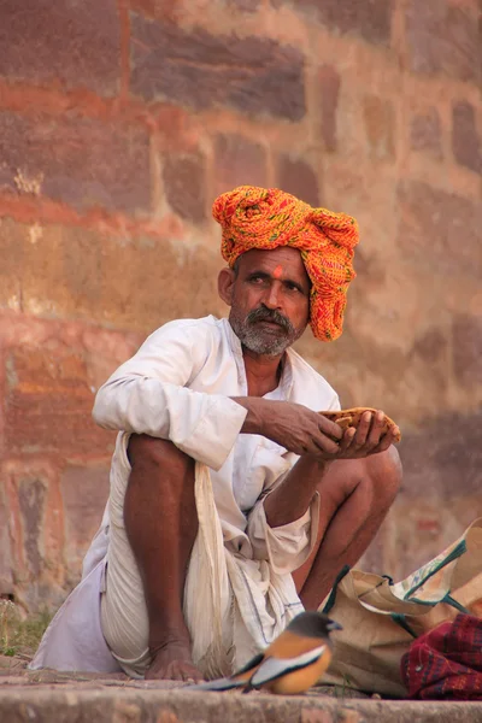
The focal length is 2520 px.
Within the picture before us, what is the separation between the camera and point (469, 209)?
1266 centimetres

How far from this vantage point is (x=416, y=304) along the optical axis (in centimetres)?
1218

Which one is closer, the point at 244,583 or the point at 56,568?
the point at 244,583

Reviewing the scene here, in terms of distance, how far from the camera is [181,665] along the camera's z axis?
6270 millimetres

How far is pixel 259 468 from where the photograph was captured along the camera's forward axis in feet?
24.0

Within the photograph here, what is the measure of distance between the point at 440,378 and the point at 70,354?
309cm

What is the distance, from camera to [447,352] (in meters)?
12.4

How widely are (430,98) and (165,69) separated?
232 cm

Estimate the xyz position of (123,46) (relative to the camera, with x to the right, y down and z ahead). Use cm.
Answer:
(-47, -126, 1011)

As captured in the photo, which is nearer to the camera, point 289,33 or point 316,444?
point 316,444

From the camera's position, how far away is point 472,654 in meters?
5.64

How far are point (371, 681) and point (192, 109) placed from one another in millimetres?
4593

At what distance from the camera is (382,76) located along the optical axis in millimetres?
11992

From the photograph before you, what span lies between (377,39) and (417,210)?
86 centimetres

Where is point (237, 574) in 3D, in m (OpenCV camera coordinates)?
(-0.01, 0.57, 6.81)

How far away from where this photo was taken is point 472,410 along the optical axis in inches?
493

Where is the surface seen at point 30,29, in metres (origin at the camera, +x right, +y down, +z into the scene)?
(-0.80, -1.27, 9.63)

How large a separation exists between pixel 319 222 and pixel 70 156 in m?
2.20

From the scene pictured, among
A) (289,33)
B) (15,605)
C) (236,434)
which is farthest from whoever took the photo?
(289,33)

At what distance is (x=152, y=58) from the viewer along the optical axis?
10.3 meters

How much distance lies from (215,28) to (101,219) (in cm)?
116

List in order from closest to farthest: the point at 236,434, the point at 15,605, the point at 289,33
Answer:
the point at 236,434 < the point at 15,605 < the point at 289,33

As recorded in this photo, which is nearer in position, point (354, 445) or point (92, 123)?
point (354, 445)
